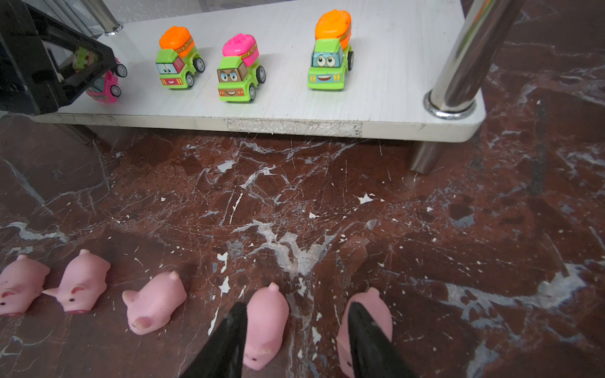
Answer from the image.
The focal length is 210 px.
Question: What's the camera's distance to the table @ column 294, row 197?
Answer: about 21.1 centimeters

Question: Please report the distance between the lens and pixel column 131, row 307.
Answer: about 16.2 centimeters

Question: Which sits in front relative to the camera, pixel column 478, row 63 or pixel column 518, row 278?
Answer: pixel column 478, row 63

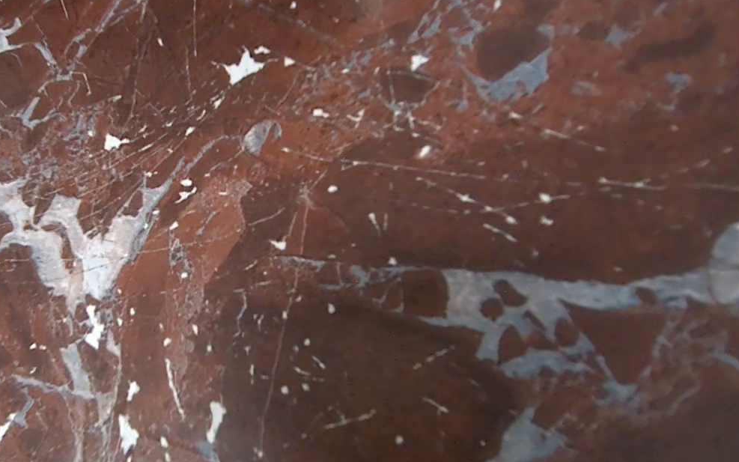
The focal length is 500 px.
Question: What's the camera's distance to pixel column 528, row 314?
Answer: about 13.8 centimeters

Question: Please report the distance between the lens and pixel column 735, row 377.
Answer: about 13.4 centimeters

